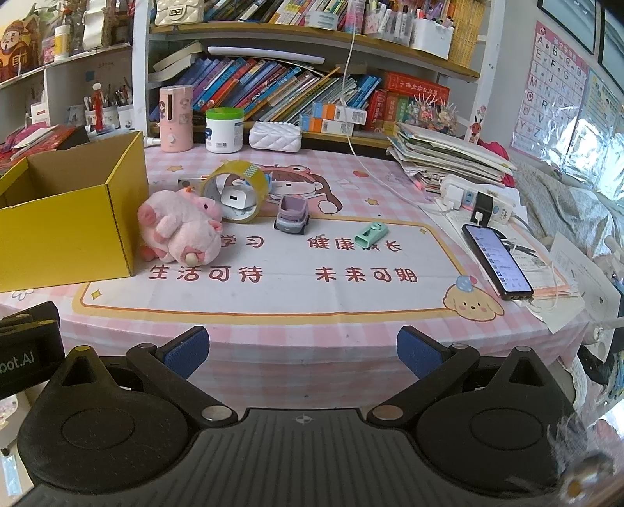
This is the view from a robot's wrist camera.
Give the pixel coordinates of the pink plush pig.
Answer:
179,230
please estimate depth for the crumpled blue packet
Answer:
I don't see the crumpled blue packet anywhere in the frame.
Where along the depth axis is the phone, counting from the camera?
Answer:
15.0in
